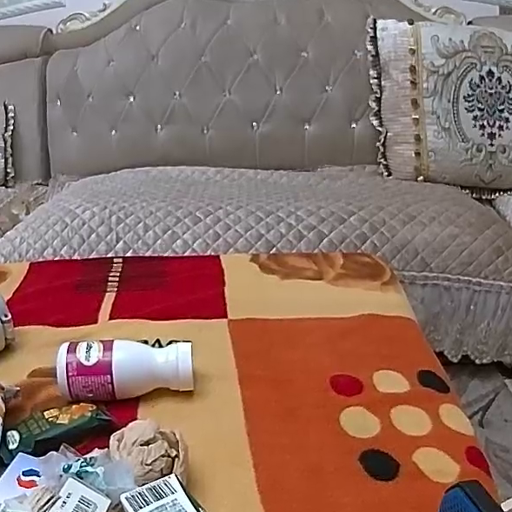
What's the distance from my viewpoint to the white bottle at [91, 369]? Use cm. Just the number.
41.3

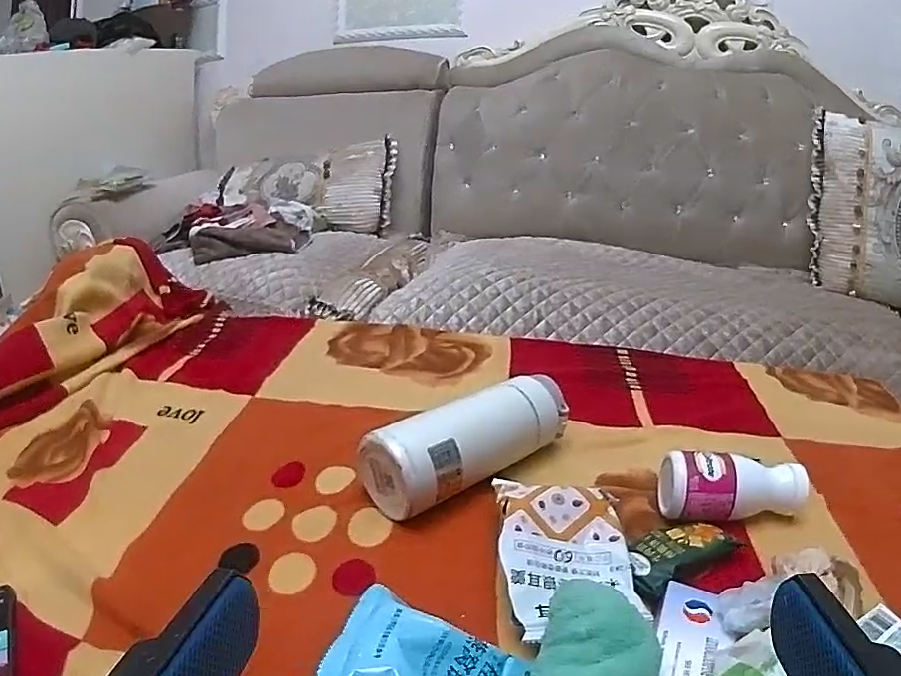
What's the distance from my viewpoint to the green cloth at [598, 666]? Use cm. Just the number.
25.7

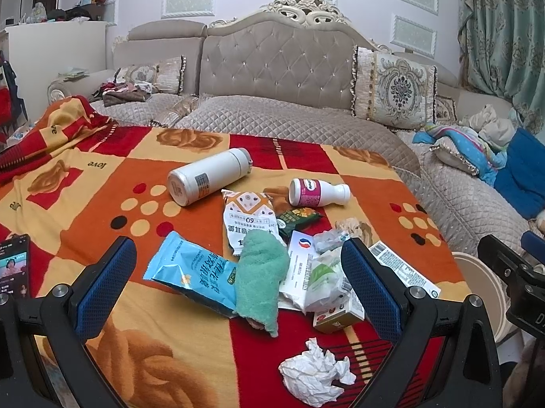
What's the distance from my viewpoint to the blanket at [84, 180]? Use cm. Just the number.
45.1

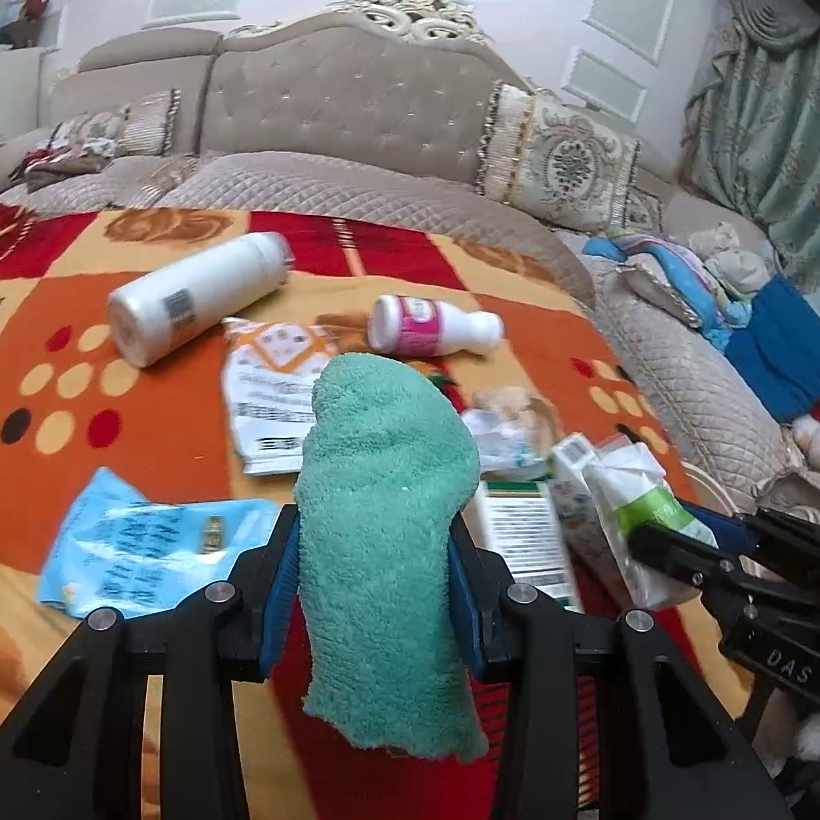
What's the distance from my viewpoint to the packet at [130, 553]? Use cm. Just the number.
15.7

